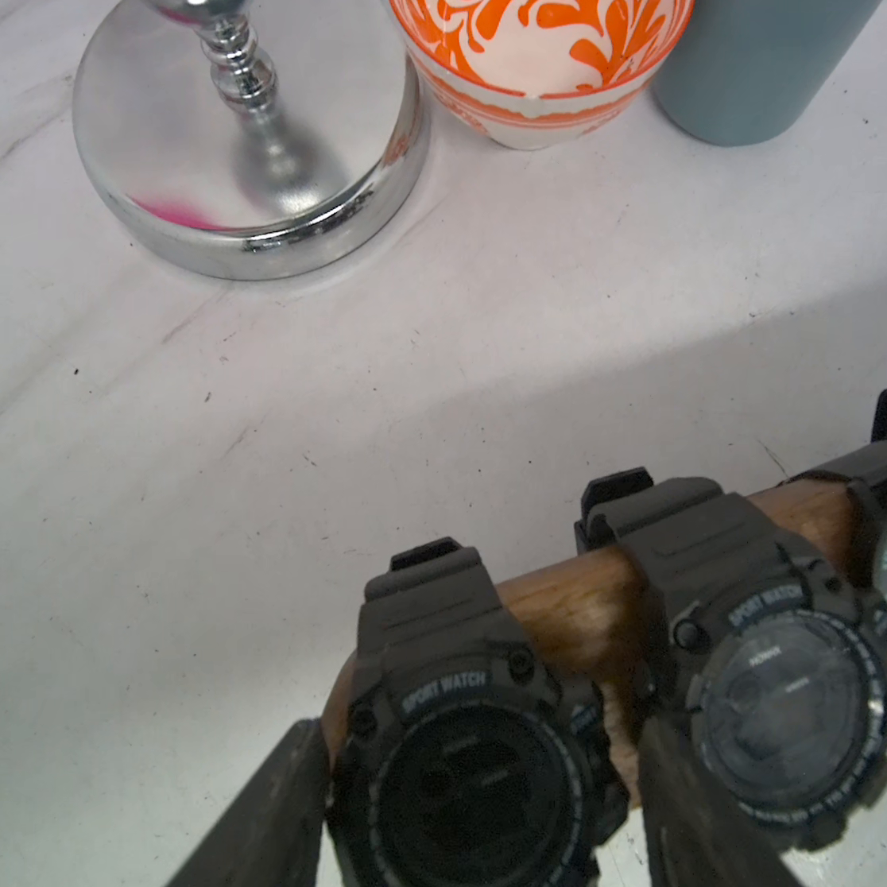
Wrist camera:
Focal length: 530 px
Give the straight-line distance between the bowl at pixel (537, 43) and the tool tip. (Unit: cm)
25.7 centimetres.
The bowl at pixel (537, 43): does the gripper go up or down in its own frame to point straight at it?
Up.
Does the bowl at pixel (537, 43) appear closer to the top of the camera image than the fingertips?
Yes.
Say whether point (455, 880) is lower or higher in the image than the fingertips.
Lower.
